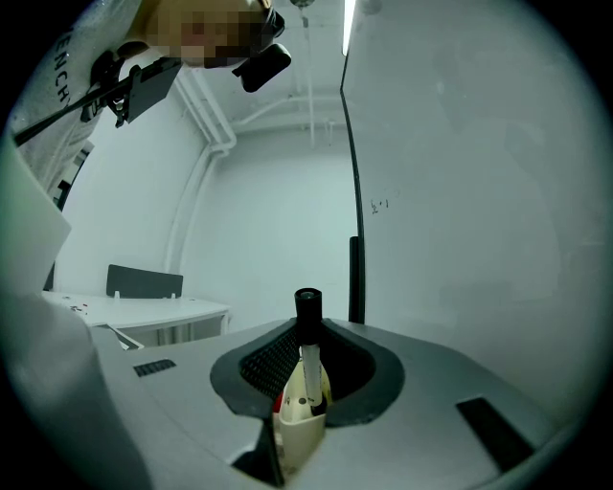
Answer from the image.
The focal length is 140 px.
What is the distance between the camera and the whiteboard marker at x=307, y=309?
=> 9.5 centimeters
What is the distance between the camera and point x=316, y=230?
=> 162.5 centimeters
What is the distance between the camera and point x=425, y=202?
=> 9.3 centimeters
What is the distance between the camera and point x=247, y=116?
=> 163.4 centimeters
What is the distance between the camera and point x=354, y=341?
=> 6.8 centimeters
